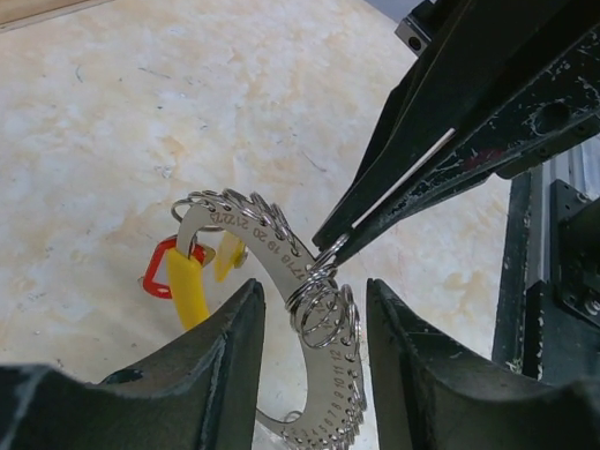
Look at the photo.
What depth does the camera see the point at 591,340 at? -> It's roughly 0.373 m from the lens.
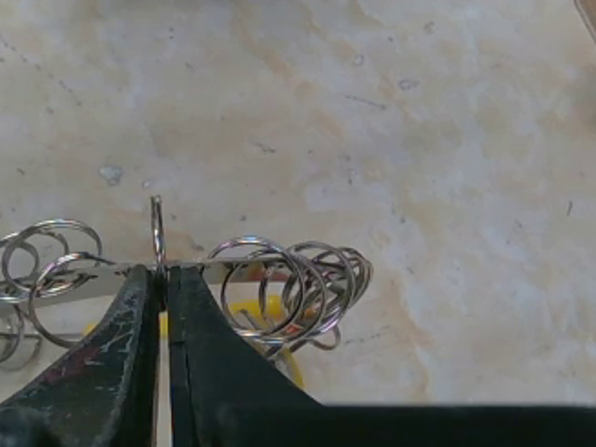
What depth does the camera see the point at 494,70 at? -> It's roughly 0.357 m from the lens.
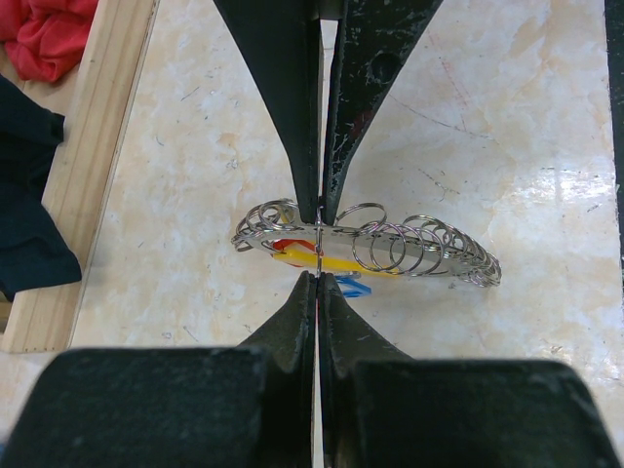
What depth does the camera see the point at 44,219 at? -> It's roughly 0.324 m from the lens.
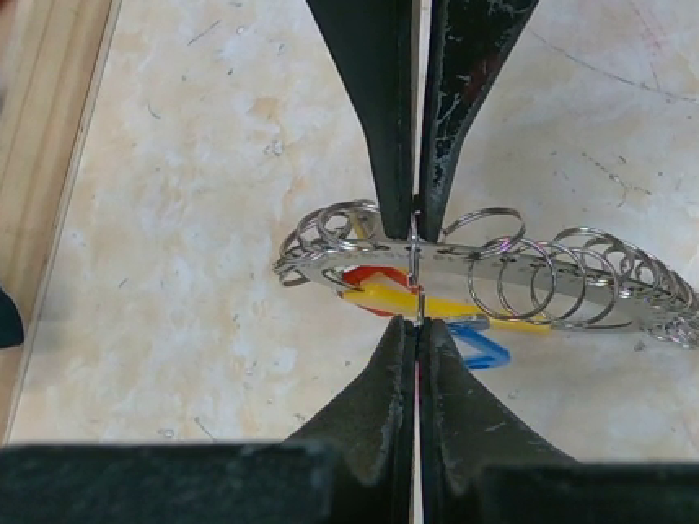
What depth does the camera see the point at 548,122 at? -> It's roughly 0.261 m from the lens.
